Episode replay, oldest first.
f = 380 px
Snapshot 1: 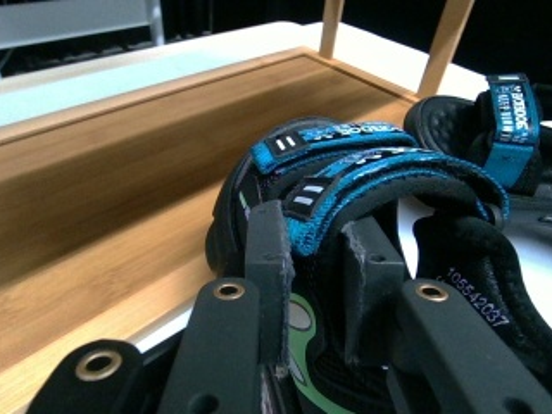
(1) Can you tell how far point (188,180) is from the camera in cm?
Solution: 26.8 centimeters.
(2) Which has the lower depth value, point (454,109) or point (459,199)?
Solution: Point (459,199).
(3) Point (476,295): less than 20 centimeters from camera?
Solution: Yes.
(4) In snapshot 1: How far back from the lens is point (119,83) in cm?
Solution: 38.7 centimeters.
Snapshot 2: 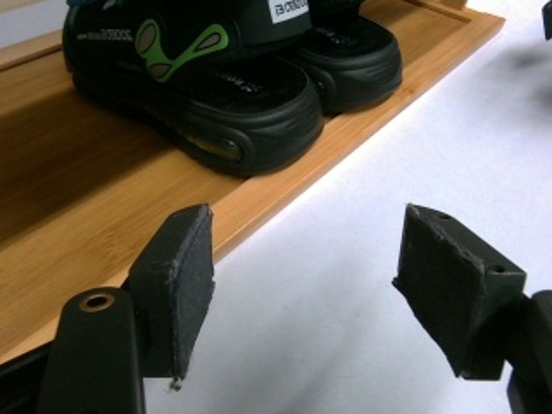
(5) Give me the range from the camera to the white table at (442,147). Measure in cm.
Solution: 22.2 centimeters.
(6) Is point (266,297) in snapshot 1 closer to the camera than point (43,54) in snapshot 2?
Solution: Yes.
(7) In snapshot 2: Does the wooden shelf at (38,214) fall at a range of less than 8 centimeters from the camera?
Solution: No.
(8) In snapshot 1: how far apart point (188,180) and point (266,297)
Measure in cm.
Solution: 20.5 centimeters.
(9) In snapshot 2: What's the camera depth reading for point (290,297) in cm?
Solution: 15.7 centimeters.
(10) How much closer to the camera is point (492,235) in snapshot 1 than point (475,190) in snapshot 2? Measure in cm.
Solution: 10.9 centimeters.
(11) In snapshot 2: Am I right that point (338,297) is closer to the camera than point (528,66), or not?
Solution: Yes.
